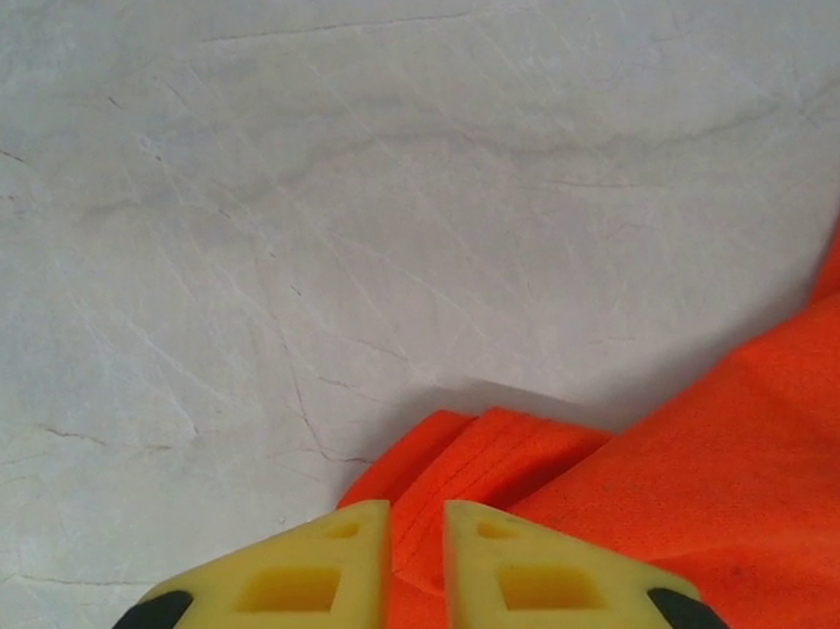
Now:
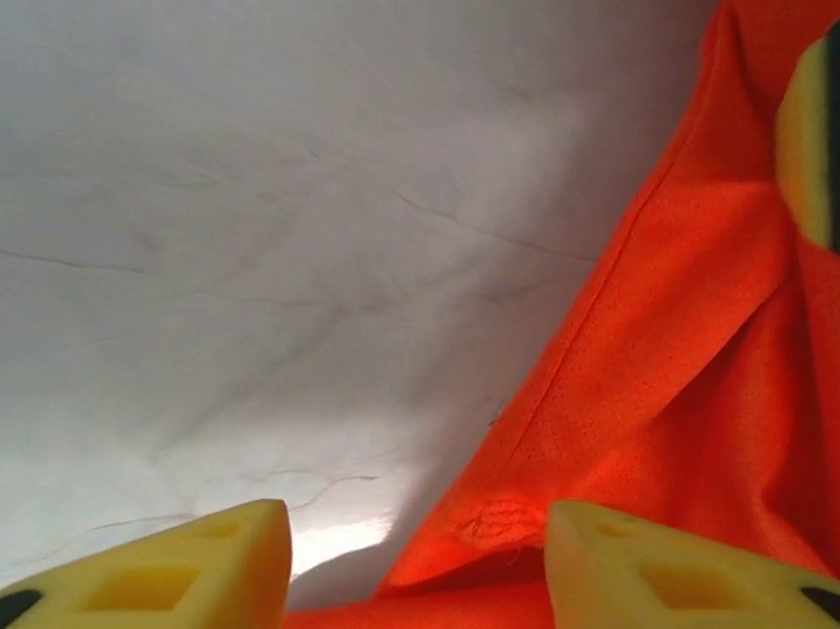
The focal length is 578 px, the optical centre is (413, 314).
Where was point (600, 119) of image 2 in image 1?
out of view
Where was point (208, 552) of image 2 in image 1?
on the gripper
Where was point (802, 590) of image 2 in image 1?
on the gripper
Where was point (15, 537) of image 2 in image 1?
out of view
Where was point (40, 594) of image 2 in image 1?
on the gripper
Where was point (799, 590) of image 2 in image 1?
on the gripper
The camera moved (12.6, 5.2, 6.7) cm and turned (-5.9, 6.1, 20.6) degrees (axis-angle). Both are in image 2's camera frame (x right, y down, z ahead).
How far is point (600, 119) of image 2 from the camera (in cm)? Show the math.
In image 1: out of view, so can't triangulate
Depth by eye ≈ 16.1 cm
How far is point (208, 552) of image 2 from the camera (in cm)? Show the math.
In image 1: it moves with the camera, so can't triangulate
Depth by eye ≈ 7.3 cm
